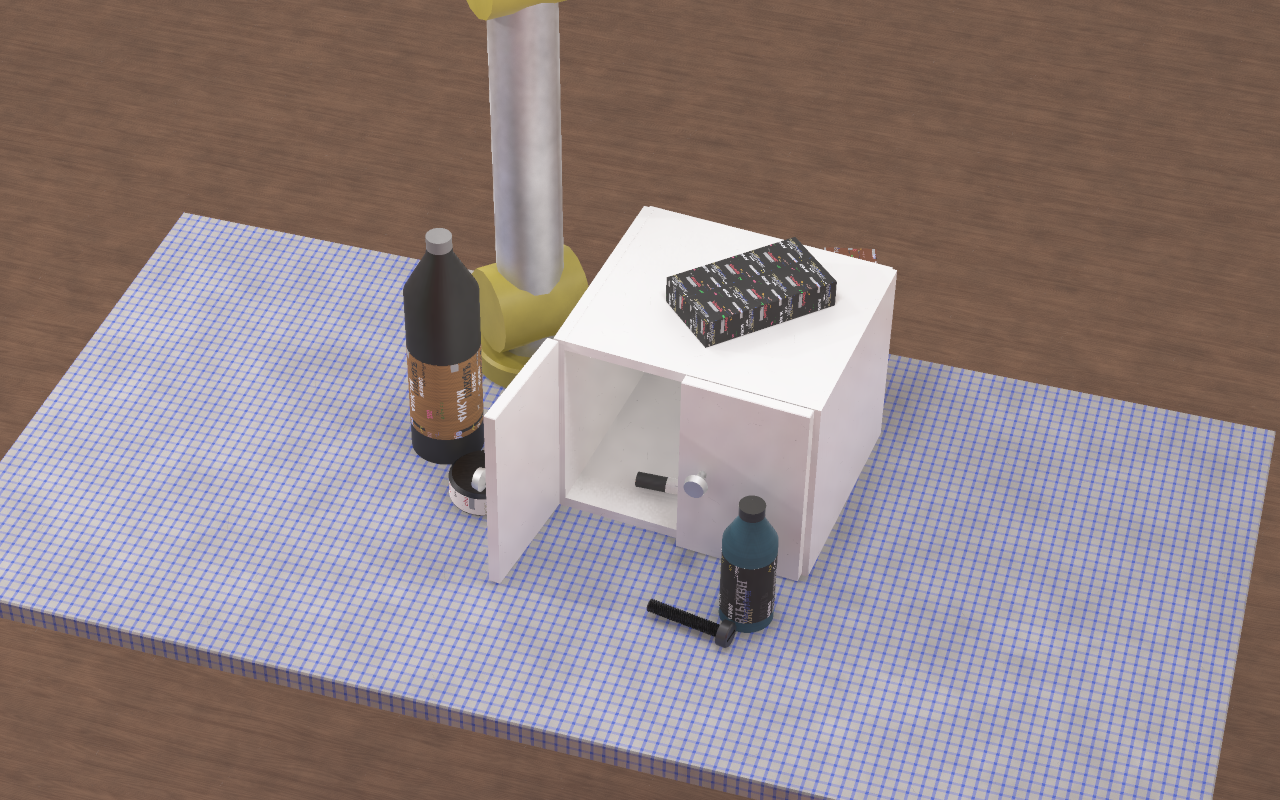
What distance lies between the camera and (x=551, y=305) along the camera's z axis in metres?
3.120

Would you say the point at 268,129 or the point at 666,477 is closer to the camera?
the point at 666,477

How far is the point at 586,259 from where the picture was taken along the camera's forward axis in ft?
15.772

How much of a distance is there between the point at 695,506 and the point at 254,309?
28.11 inches

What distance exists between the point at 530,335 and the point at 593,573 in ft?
1.142

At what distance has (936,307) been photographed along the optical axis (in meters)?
4.713

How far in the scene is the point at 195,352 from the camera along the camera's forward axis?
3227 millimetres

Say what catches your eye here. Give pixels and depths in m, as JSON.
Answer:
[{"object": "bolt", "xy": [696, 622], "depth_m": 2.853}, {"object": "bottle", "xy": [749, 568], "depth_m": 2.804}]

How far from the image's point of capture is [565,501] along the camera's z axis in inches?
118.87

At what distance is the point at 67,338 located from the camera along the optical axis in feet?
15.125

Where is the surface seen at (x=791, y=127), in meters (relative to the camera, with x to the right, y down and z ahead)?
(0.304, -0.547, 5.144)

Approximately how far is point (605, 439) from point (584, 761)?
92.4cm

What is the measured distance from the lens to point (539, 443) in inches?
114.23

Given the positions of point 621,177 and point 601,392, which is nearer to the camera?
point 601,392

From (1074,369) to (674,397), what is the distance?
1609mm

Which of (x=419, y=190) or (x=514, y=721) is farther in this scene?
(x=419, y=190)

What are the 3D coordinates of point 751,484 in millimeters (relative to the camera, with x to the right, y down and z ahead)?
(125, 94, 2863)

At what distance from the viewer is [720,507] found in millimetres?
2904
